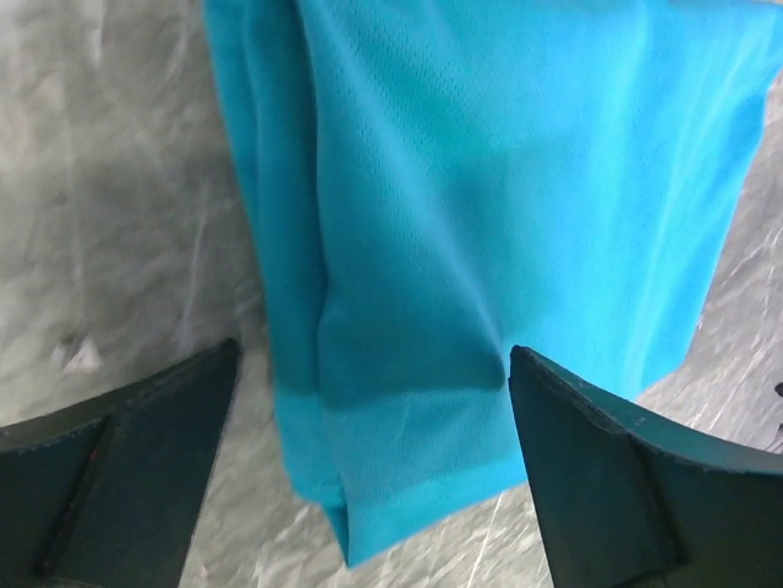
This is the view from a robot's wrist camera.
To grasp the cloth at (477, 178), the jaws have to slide right.
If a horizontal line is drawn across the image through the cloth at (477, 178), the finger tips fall below it.
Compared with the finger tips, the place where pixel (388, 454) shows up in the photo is lower.
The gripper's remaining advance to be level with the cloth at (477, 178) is 3.6 cm.
